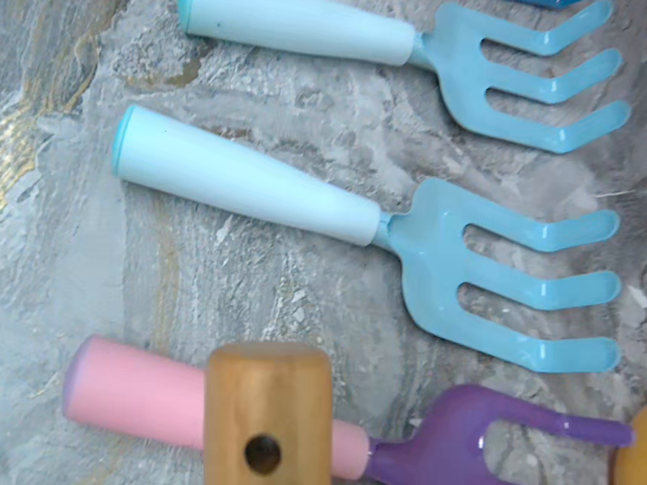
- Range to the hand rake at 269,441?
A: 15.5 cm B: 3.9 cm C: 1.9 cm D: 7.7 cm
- D: 7.7 cm
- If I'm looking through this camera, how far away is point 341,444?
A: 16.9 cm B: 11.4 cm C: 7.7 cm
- A: 16.9 cm
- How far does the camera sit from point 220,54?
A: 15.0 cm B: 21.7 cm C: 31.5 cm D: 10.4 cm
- B: 21.7 cm
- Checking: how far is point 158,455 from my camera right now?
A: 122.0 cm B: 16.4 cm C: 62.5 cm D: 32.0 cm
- B: 16.4 cm
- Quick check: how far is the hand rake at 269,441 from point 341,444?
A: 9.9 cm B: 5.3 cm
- A: 9.9 cm
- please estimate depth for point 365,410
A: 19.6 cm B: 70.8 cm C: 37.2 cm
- A: 19.6 cm
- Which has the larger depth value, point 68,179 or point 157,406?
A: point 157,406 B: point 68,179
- B: point 68,179
